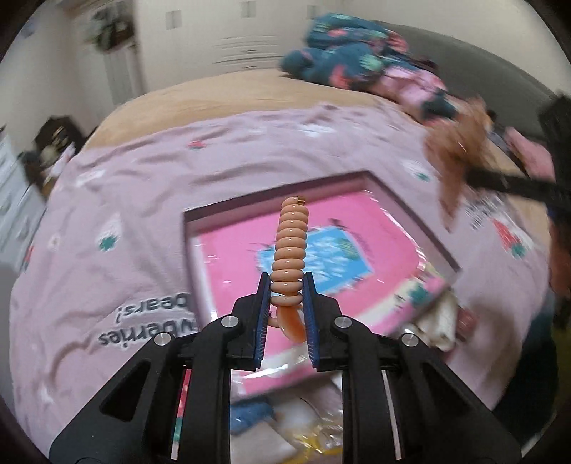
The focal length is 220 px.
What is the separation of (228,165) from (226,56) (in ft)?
7.688

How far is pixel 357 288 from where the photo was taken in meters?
0.240

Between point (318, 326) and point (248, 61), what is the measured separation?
8.933 ft

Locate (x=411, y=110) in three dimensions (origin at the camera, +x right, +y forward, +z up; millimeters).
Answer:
(534, 718, 496)

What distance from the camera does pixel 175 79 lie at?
1.761 meters

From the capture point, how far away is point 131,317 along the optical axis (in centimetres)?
19.1

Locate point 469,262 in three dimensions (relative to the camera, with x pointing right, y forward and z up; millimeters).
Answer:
(295, 256, -55)

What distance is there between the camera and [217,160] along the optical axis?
0.387 m

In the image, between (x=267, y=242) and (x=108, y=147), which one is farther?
(x=108, y=147)

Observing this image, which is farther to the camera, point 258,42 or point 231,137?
point 258,42

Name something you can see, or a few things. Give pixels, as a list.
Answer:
- peach spiral hair tie (290, 246)

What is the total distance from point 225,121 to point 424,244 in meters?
0.522

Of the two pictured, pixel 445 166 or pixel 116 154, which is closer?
pixel 445 166

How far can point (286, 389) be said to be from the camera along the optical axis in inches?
6.26

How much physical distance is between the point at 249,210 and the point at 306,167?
0.146 meters

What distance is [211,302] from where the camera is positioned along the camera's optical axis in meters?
0.223

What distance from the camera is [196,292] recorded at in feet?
0.708

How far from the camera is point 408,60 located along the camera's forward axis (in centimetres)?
89.9
